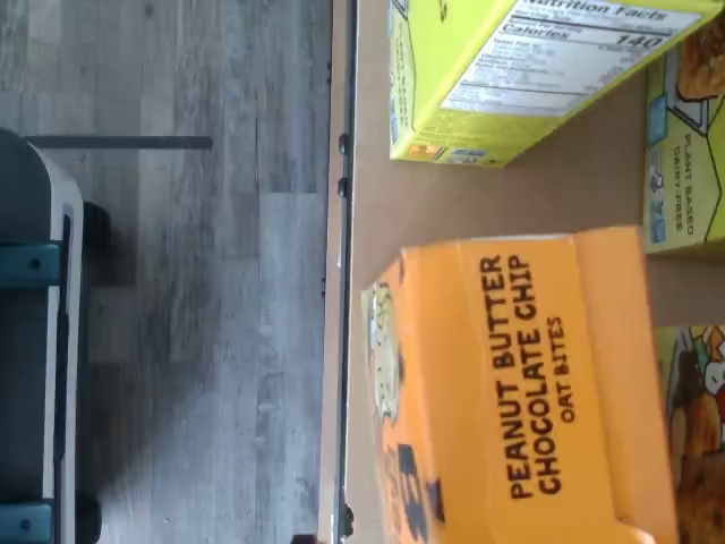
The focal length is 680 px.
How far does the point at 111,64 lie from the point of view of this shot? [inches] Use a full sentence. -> The point at 111,64 has a depth from the camera of 39.8 inches.
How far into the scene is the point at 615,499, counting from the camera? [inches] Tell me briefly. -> The scene depth at the point at 615,499 is 5.3 inches.
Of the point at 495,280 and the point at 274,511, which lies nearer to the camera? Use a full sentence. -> Comparing the point at 495,280 and the point at 274,511, the smaller distance from the camera belongs to the point at 495,280.
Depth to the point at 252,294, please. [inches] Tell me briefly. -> The point at 252,294 sits 39.2 inches from the camera.
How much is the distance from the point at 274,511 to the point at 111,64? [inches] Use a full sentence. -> distance from the point at 274,511 to the point at 111,64 is roughly 27.2 inches
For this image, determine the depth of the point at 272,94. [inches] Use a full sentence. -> The camera is separated from the point at 272,94 by 40.3 inches.
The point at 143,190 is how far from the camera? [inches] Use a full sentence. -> Measured from the camera, the point at 143,190 is 39.2 inches away.
